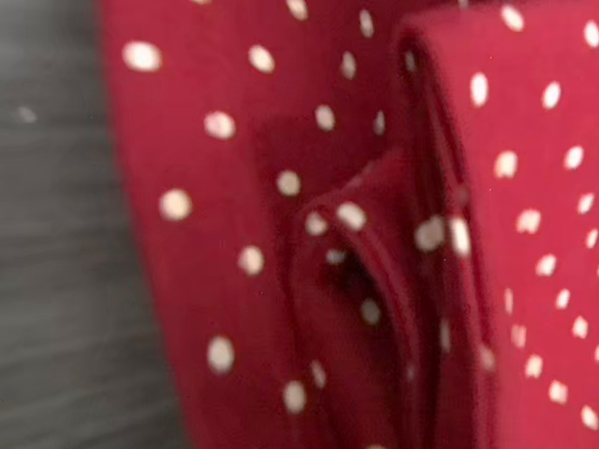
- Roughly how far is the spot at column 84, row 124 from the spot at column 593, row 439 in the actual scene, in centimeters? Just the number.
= 11.4
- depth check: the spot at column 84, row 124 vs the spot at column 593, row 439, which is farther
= spot at column 593, row 439
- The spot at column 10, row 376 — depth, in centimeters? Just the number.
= 8.6
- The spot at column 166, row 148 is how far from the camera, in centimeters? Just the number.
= 8.8
